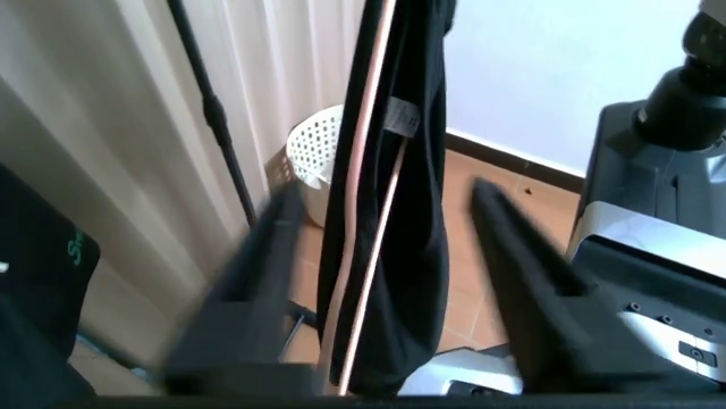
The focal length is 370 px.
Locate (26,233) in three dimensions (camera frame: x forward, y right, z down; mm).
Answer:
(469, -430, 37)

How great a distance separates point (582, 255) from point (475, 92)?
1329 millimetres

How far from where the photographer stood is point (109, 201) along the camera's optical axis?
2.325ft

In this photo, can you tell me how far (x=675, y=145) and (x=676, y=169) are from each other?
31 millimetres

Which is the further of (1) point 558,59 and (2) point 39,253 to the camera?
(1) point 558,59

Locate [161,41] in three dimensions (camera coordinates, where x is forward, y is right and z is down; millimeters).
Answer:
(676, -367, -303)

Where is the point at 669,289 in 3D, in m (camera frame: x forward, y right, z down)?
(0.357, 0.307, 0.083)

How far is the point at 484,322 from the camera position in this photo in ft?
4.119

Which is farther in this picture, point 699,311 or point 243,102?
point 243,102

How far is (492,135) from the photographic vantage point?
1673 mm

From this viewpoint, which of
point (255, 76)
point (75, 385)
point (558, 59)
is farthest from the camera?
point (558, 59)

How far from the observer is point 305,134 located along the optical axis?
136.6 cm

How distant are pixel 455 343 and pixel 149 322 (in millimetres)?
925

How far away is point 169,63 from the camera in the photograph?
0.706 metres

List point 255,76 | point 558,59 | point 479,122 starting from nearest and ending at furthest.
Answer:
point 255,76, point 558,59, point 479,122

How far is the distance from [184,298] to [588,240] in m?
1.020

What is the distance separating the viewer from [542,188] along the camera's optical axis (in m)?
1.632

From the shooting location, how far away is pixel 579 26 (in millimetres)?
1196

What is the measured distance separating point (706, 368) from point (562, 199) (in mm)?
1431

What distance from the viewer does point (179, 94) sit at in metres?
0.760

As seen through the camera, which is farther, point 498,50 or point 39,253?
point 498,50

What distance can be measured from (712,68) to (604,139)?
0.407 ft

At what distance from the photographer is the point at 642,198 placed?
0.410 meters
